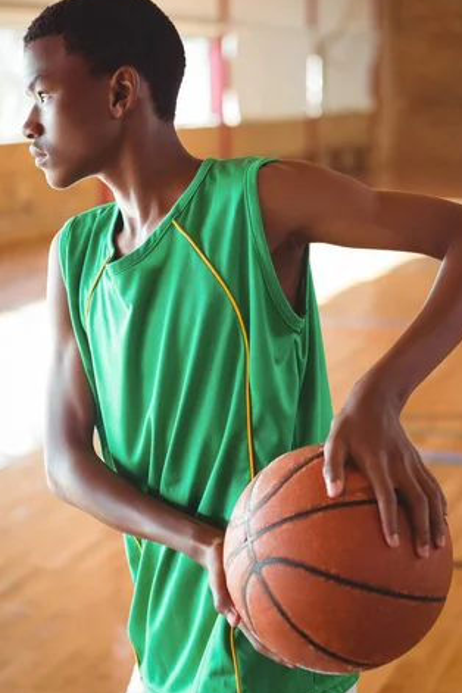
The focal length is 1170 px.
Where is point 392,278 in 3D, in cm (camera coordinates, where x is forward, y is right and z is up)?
(880, 121, 51)

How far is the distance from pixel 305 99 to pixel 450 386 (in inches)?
459

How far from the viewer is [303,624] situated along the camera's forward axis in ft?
4.41

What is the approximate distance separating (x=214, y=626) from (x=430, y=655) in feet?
5.72

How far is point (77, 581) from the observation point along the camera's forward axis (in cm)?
361

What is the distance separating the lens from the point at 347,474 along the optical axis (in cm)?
128

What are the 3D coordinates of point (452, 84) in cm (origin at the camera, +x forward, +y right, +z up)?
(1967, 373, 441)

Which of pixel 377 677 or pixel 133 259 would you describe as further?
pixel 377 677

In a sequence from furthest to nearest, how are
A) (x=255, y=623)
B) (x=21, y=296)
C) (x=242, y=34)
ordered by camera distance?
1. (x=242, y=34)
2. (x=21, y=296)
3. (x=255, y=623)

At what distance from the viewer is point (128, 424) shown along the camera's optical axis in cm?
158

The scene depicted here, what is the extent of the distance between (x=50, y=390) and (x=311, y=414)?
0.40 metres

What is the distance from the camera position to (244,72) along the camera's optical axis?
48.8ft

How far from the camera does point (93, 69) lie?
1.48 m

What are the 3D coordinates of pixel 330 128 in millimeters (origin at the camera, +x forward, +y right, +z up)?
(17452, 1481, 3247)

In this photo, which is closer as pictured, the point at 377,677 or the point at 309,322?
the point at 309,322

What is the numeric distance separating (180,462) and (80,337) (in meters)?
0.26

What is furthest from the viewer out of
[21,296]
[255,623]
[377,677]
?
[21,296]

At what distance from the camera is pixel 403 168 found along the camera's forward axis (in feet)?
60.1

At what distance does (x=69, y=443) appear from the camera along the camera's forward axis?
165 cm

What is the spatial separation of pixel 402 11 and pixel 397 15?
10cm

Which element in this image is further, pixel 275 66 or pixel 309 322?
pixel 275 66

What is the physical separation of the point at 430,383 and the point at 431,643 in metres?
2.71

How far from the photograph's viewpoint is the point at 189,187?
4.98 feet
